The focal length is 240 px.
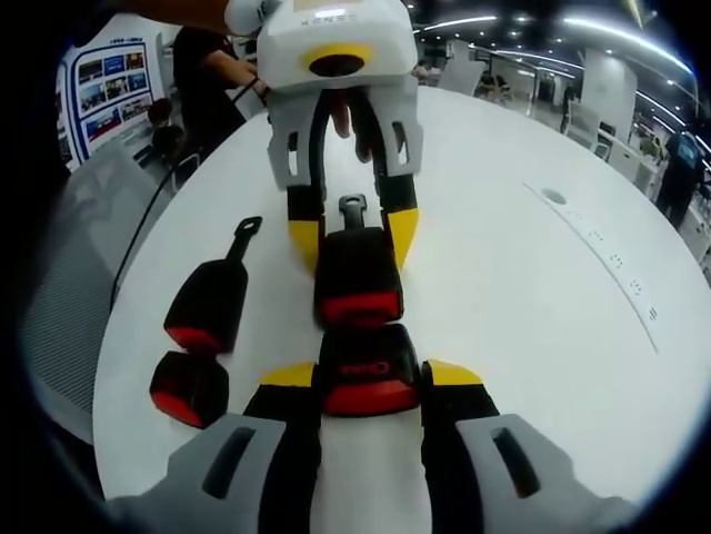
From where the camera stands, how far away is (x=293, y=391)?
77 millimetres

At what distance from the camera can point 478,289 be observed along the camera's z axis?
0.155 metres

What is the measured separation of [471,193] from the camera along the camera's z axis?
246 mm

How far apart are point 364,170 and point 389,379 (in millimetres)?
267

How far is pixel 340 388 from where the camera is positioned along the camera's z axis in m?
0.098

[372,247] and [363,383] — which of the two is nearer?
[363,383]

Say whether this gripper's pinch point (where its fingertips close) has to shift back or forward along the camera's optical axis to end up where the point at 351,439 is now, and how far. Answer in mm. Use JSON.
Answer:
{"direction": "back", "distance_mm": 30}

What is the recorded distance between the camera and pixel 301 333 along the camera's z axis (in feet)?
0.469

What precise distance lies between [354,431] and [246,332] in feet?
0.319

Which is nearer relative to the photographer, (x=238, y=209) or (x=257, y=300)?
(x=257, y=300)

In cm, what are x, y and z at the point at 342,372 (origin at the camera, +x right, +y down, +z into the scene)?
(-0.9, 5.1, 10.3)

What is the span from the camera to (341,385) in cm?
9.9

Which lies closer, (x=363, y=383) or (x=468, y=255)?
(x=363, y=383)

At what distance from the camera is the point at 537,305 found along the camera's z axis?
138 millimetres

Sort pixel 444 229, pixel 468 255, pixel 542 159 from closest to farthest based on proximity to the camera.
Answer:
pixel 468 255 → pixel 444 229 → pixel 542 159

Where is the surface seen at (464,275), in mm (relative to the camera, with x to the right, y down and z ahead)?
(77, 8, 165)

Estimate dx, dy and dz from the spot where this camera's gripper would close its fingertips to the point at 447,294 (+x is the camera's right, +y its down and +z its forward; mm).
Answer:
(55, -41, 29)

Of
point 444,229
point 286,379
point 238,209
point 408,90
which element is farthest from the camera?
point 238,209

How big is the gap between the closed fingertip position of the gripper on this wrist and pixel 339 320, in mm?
35

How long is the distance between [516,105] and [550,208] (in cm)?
483.5

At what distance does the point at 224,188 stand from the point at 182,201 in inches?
3.86

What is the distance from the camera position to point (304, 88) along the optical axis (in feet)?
0.317

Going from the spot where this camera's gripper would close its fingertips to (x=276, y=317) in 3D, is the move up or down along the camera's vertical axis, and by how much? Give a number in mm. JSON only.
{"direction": "up", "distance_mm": 25}

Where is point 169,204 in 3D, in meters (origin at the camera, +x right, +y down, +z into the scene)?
(-0.367, -0.114, 0.325)

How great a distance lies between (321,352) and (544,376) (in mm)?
140

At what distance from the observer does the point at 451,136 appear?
41.1 centimetres

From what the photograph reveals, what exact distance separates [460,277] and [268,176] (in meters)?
0.302
